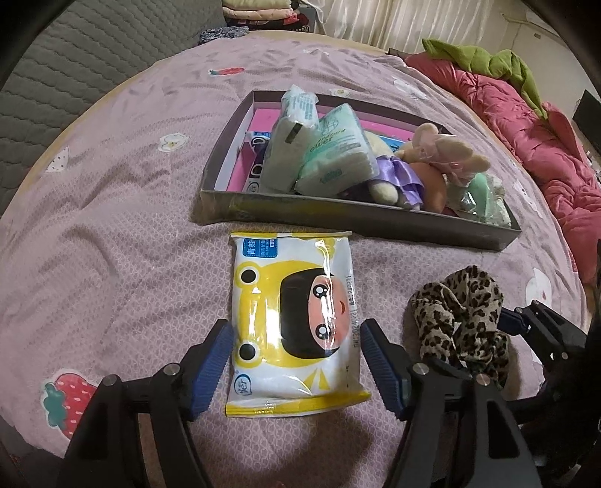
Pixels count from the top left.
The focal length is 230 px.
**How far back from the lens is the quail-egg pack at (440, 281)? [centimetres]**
not visible

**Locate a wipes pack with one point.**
(297, 319)

